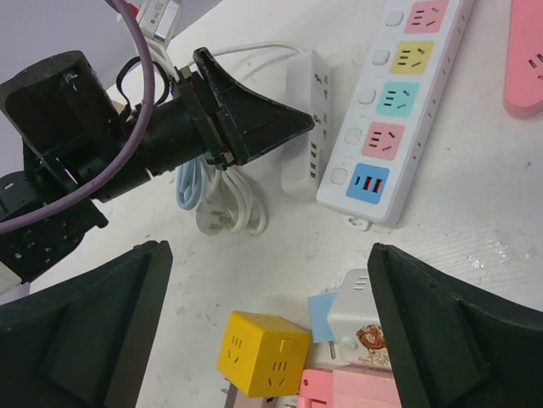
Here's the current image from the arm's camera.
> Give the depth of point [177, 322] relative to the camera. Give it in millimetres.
around 484 mm
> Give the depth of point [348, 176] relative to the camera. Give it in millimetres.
around 352 mm
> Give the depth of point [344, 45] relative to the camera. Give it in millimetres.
around 429 mm
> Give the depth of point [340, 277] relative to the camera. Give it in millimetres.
around 365 mm
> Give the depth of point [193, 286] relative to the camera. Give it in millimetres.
around 485 mm
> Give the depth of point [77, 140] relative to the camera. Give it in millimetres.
around 283 mm
